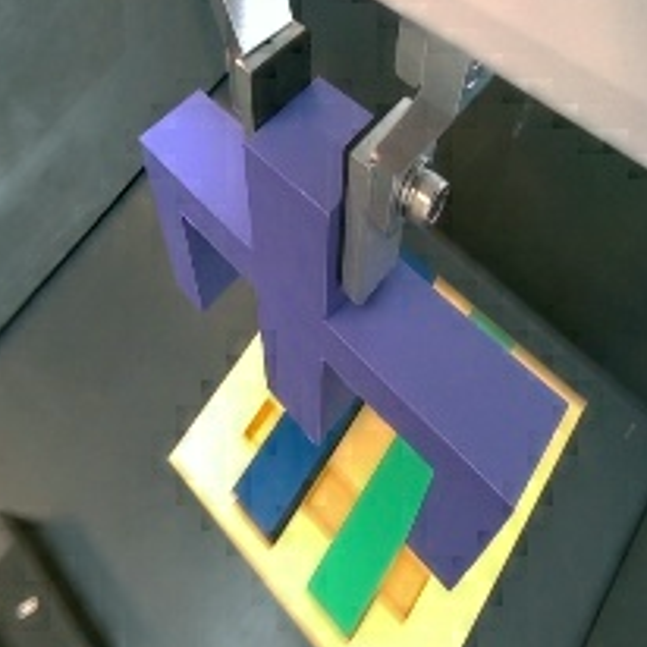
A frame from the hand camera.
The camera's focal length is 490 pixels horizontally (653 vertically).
> How far are point (453, 193) and point (460, 604) from each other?
A. 26.6 cm B. 247.5 cm C. 55.9 cm D. 117.6 cm
A
> I'd like the distance from the camera to point (130, 337).
A. 104.1 cm B. 47.6 cm C. 227.7 cm D. 21.8 cm
B
> What is the depth value of point (460, 604)?
A. 65.5 cm B. 34.4 cm
B
> Depth reading at point (453, 193)?
A. 91.3 cm B. 180.7 cm C. 46.1 cm
C
> Hey, which is nearer the camera, point (560, 303) or point (315, 265)?
A. point (560, 303) B. point (315, 265)
B
> How far is point (315, 265) located from point (130, 337)?
A. 69.8 cm B. 124.4 cm C. 22.0 cm D. 39.2 cm
D
> Point (315, 334) is how far from the camera?
A. 15.5 cm B. 7.4 cm
A
> How far off is point (560, 303) from point (315, 334)?
A. 74.9 cm B. 35.6 cm
B
